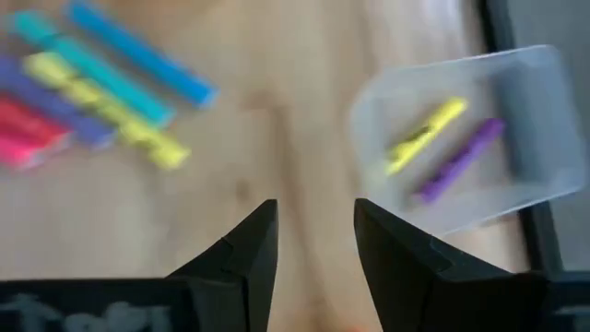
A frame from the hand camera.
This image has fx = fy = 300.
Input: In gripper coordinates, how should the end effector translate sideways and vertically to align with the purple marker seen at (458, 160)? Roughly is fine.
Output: Right: 15 centimeters, down: 4 centimeters
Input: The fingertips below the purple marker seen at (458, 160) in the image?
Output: Yes
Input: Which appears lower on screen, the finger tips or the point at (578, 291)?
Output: The point at (578, 291)
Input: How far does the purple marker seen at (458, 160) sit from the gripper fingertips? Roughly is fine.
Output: About 24 centimeters
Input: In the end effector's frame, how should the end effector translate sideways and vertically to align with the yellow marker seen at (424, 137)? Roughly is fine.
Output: Right: 12 centimeters, down: 2 centimeters
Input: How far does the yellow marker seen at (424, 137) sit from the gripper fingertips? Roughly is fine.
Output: About 22 centimeters
